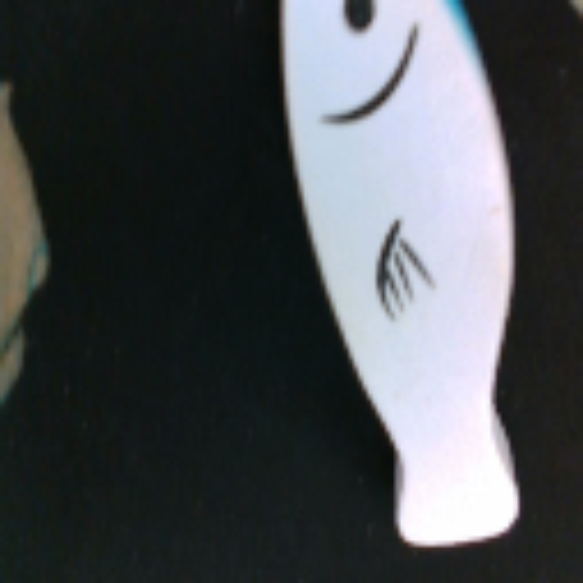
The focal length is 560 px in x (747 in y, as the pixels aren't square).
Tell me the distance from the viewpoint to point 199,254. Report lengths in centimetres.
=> 10.2
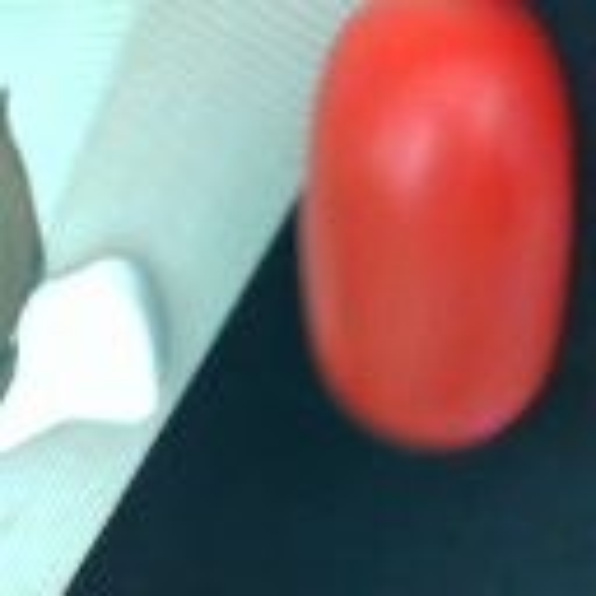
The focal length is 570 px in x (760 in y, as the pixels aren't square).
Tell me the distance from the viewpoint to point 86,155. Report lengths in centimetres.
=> 14.7
